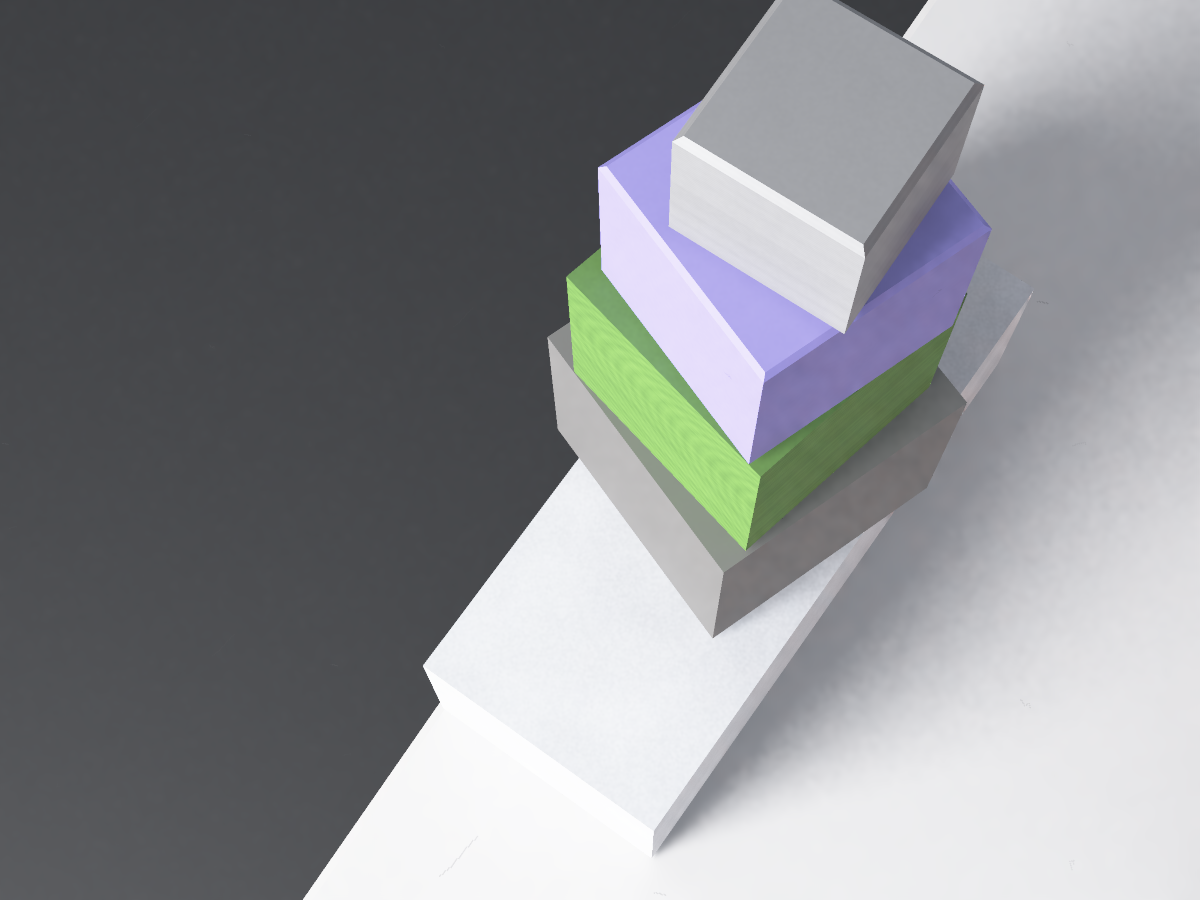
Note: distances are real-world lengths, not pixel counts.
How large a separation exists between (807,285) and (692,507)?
3.50 inches

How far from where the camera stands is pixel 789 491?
327 millimetres

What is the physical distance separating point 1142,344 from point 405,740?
70.4 cm

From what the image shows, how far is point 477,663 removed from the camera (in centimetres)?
38.6

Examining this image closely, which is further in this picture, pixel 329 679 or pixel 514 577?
pixel 329 679

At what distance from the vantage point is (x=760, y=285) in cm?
26.9

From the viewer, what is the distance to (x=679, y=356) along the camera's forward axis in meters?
0.298

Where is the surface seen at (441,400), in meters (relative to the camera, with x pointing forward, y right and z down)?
(1.151, -0.088, -0.027)

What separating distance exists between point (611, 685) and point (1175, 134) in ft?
0.615

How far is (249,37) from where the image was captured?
122.0 cm

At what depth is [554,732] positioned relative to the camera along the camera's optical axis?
1.254 feet

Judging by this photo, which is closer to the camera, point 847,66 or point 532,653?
point 847,66

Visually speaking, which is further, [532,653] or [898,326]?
[532,653]

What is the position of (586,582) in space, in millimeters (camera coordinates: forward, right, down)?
(391, -3, 25)

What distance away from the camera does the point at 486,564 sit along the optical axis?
3.682 feet

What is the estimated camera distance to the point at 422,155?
1.196 metres

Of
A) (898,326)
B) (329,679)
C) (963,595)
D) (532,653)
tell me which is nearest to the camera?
(898,326)

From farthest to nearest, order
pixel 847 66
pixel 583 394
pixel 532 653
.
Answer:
1. pixel 532 653
2. pixel 583 394
3. pixel 847 66

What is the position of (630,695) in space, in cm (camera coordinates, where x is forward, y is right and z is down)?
(38.4, 0.6, 4.5)

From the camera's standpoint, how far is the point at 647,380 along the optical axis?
314 mm

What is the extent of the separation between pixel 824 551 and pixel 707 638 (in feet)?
0.089

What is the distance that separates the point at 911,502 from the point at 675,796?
9.5 cm

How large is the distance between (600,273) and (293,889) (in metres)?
0.818
